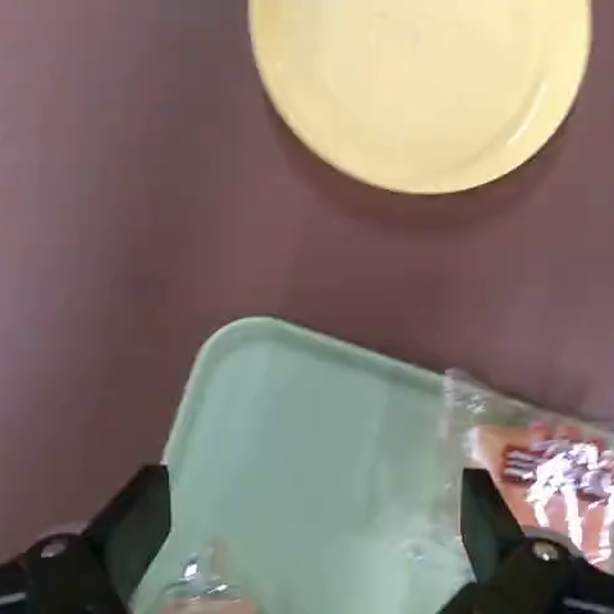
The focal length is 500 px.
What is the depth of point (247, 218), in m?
0.28
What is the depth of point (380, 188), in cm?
28.2
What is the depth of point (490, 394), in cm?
29.0
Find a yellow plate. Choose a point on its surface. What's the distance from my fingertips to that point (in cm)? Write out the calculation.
Where the fingertips would meet: pixel (318, 475), depth ≈ 15.6 cm
Yellow plate: pixel (426, 96), depth ≈ 28.0 cm
Ahead = object depth − fingertip depth = 28.0 − 15.6 = 12.4 cm
Right of the fingertips ≈ 5.4 cm
Down from the fingertips ≈ -17.4 cm
Total distance = √(ahead² + right² + down²) = √(12.4² + 5.4² + (-17.4)²) = 22.0 cm
